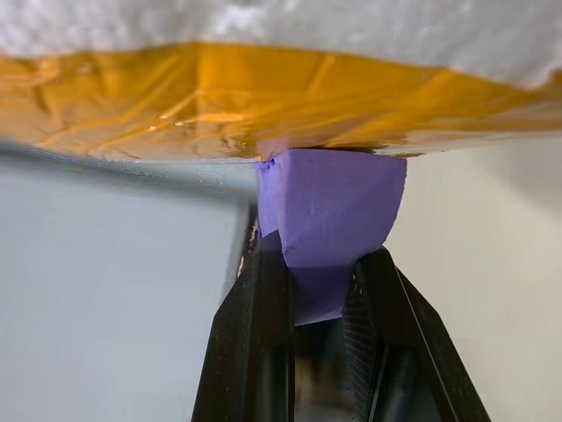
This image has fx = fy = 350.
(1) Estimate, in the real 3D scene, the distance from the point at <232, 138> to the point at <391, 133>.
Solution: 2.8 cm
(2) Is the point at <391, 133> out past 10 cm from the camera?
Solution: no
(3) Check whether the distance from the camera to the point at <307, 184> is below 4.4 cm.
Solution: no
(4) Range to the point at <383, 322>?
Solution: 6.5 cm
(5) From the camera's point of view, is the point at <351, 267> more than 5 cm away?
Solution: yes
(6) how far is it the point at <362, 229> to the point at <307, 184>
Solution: 1.6 cm
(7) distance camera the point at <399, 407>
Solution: 6.4 cm
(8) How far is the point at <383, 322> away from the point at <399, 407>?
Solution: 1.6 cm
